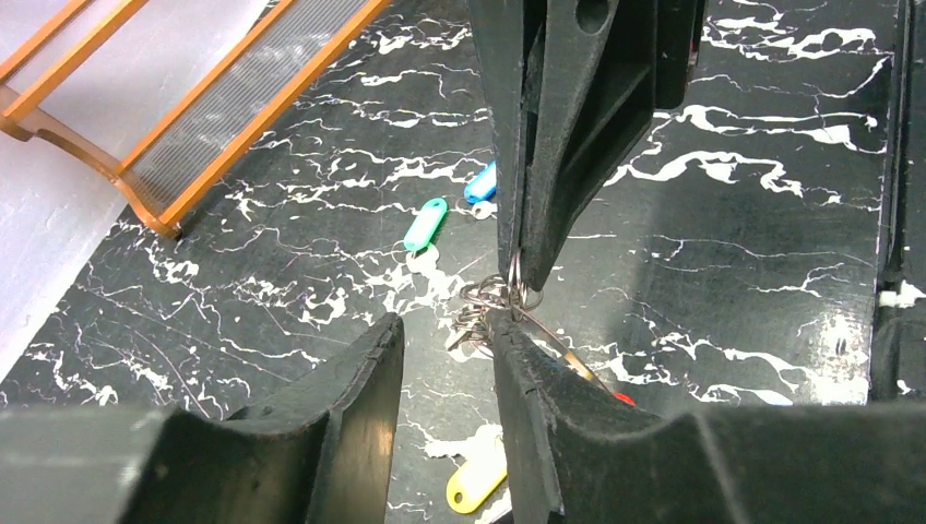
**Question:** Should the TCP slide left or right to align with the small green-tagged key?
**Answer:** left

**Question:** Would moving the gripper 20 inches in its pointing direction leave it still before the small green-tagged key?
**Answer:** no

